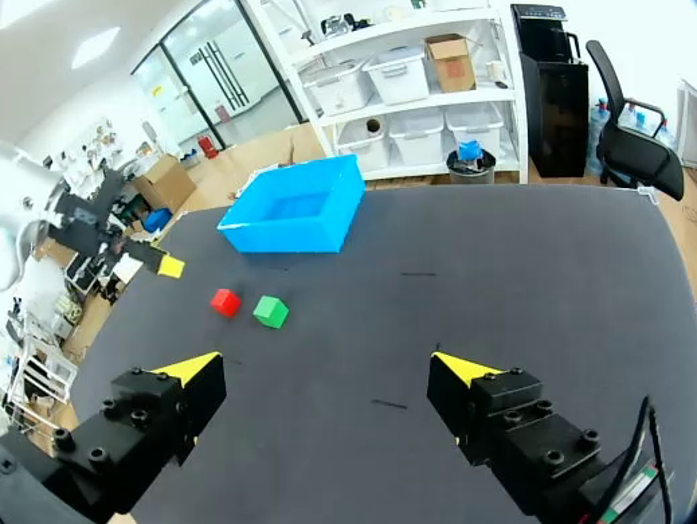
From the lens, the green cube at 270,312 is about 35 centimeters away.
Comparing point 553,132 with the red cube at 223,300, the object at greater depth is point 553,132.
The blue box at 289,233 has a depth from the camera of 41 centimeters.
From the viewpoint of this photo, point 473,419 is 7 centimeters away.
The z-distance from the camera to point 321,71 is 132 centimeters.
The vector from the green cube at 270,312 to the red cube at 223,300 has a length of 10 centimeters.
